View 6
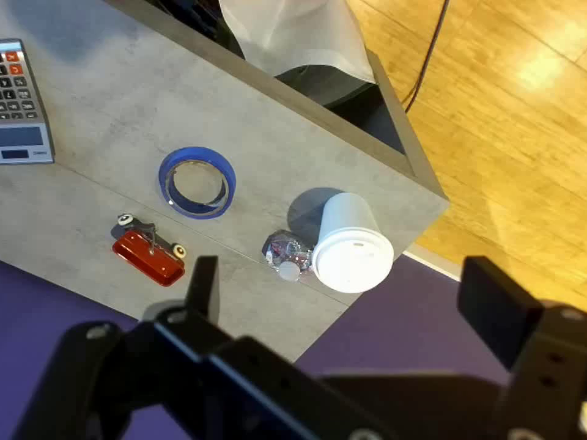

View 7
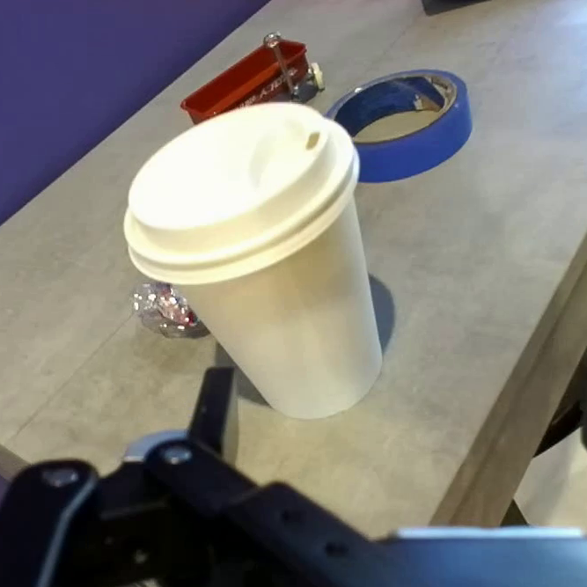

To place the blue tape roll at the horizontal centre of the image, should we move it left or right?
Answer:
left
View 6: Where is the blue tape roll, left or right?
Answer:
left
